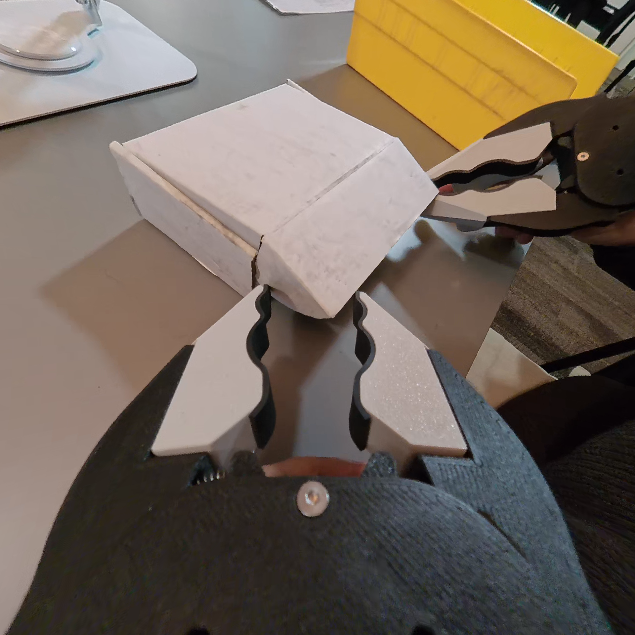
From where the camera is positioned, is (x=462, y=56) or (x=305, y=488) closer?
(x=305, y=488)

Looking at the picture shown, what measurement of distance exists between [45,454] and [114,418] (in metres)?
0.029

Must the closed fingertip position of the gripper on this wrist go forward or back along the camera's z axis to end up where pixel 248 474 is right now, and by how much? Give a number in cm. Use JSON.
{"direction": "back", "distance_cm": 9.6}

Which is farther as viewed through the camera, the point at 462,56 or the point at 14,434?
the point at 462,56

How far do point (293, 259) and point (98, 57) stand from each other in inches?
12.61

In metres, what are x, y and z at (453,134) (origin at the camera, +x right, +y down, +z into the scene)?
(0.173, -0.233, 0.339)

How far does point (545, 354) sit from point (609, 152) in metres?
1.349

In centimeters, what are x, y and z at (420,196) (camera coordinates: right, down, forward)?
(7.4, -8.7, 19.1)

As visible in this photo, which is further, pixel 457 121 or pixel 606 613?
pixel 457 121

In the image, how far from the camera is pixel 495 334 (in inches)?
13.68

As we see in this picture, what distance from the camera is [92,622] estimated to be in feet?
0.122

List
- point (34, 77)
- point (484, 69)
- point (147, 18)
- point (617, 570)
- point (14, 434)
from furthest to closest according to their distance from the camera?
point (147, 18), point (484, 69), point (34, 77), point (617, 570), point (14, 434)

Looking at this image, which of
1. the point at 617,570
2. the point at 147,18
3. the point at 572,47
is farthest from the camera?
the point at 572,47

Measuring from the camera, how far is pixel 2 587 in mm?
104

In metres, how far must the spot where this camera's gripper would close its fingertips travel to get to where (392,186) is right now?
0.093

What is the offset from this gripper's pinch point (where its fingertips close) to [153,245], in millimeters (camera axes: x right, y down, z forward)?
(-114, -35, 33)

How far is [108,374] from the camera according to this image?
0.144 metres

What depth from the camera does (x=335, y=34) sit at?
42.2 centimetres

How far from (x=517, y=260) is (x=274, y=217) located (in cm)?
26.6

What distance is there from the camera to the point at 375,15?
1.058ft

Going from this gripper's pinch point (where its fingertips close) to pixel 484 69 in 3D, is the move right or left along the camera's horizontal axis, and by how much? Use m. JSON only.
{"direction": "right", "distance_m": 0.177}

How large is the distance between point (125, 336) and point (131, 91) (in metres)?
0.245

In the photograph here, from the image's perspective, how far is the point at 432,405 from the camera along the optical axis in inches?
2.88

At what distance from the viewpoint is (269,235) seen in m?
0.129

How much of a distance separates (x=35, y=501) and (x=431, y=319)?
0.249 m

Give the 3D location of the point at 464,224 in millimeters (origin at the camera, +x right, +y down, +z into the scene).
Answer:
(122, -77, 222)

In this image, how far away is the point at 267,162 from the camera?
15.7cm
